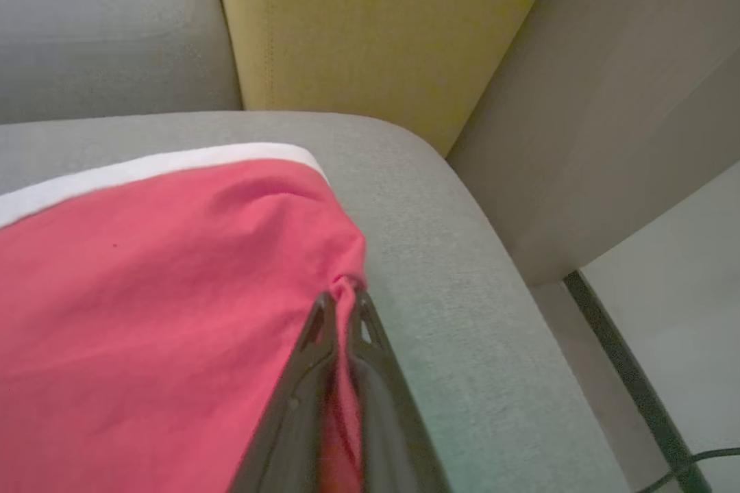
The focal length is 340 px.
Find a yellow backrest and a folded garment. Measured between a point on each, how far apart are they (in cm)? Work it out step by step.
Yellow backrest: pixel (366, 55), depth ~ 33.0 cm
Folded garment: pixel (125, 287), depth ~ 15.5 cm
Gap across the image ~ 25.6 cm
Depth gap = 33.0 - 15.5 = 17.5 cm
Distance = sqrt(gap across the image**2 + depth gap**2) = sqrt(25.6**2 + 17.5**2) = 31.0 cm
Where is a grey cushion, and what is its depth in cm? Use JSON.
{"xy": [488, 287], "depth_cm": 21.2}
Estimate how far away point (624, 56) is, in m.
0.302
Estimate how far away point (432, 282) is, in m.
0.203
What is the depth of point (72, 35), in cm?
32.3
